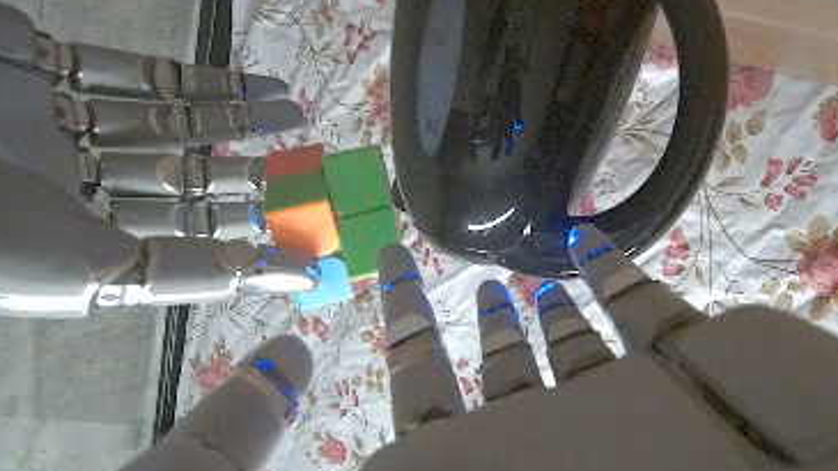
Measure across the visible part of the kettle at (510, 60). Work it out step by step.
Real size ≈ 18.1 cm
Opposite edges: (391, 60), (728, 60)
Size in the image = 728 - 391 = 337 px
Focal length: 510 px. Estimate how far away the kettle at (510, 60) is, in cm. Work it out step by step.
Distance = focal length × real size / size in the image = 510 × 18.1 / 337 = 27.4 cm
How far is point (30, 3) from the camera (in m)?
0.637
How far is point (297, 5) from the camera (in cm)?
74.7
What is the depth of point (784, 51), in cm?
47.5
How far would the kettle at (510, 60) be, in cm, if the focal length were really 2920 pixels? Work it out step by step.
Distance = focal length × real size / size in the image = 2920 × 18.1 / 337 = 156.8 cm
